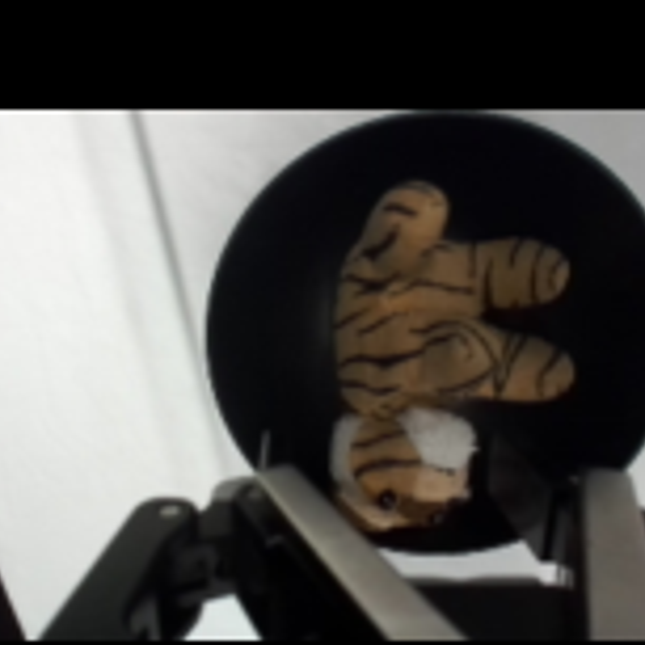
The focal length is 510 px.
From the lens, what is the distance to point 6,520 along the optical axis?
12.82 inches

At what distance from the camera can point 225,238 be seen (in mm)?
266

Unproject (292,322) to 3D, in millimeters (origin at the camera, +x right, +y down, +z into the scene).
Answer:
(-15, 0, 254)

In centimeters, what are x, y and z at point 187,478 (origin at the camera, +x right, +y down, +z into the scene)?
(-8.2, 9.5, 29.8)

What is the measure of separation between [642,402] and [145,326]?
0.24 metres

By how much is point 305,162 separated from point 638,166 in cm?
14.6

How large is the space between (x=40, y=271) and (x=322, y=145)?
0.619ft

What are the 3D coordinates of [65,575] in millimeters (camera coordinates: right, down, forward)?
(-180, 176, 329)

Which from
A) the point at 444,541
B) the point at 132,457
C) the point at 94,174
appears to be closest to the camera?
the point at 444,541

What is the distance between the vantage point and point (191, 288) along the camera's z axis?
27.3 cm

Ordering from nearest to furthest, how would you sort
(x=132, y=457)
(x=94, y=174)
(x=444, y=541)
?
(x=444, y=541) → (x=94, y=174) → (x=132, y=457)

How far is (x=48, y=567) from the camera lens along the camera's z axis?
329 mm

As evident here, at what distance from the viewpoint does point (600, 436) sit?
205 millimetres

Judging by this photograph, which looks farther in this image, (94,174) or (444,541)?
(94,174)

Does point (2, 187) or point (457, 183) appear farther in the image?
point (2, 187)

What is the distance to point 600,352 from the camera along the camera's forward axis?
0.701 ft

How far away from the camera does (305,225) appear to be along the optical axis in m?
0.23

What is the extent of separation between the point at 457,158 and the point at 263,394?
0.13 metres

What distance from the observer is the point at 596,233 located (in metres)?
0.20

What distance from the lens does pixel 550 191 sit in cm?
20.0

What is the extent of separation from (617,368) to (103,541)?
12.21 inches

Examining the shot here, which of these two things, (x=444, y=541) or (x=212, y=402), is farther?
(x=212, y=402)
